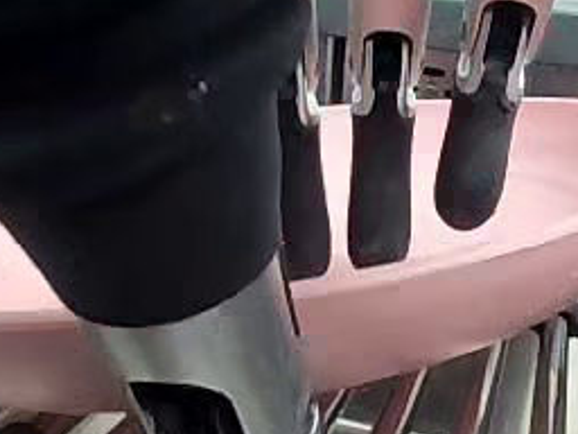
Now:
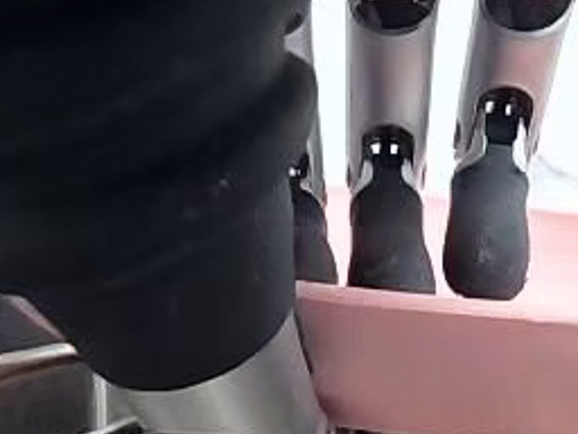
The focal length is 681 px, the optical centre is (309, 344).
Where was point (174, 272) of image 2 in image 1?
on the gripper
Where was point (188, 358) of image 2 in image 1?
on the gripper
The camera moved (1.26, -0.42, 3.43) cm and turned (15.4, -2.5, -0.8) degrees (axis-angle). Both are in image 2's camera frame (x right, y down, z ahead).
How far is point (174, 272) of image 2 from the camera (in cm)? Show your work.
Same point in image 1: it moves with the camera, so can't triangulate
Depth by eye ≈ 6.5 cm
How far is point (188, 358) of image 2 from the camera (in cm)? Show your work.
Same point in image 1: it moves with the camera, so can't triangulate
Depth by eye ≈ 7.8 cm
